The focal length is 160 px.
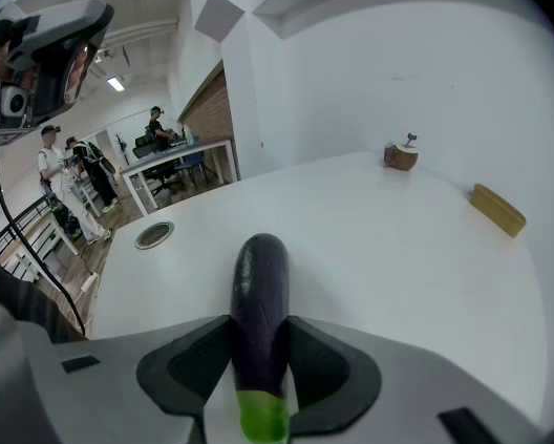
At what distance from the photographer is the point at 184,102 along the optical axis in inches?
98.00

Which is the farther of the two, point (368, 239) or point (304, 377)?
point (368, 239)

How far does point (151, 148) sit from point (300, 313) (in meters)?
3.65

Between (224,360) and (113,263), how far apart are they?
8.48 inches

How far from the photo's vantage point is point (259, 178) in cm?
36.1

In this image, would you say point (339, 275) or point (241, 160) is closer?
point (339, 275)

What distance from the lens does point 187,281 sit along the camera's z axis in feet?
0.45

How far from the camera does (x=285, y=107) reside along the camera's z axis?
0.82 meters

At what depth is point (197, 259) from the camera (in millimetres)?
163

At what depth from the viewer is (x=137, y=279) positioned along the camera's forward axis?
13.6cm

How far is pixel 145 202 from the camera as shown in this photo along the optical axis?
8.055ft

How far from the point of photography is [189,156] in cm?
238.7

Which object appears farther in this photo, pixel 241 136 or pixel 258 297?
pixel 241 136

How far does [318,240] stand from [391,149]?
430mm

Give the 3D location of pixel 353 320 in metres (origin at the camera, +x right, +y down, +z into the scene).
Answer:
(0.061, 0.075, 0.105)

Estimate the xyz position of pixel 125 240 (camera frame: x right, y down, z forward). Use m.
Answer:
(-0.253, 0.026, 0.196)

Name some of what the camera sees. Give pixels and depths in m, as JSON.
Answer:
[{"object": "table", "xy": [403, 277], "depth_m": 0.134}]

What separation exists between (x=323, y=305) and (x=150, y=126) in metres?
4.24
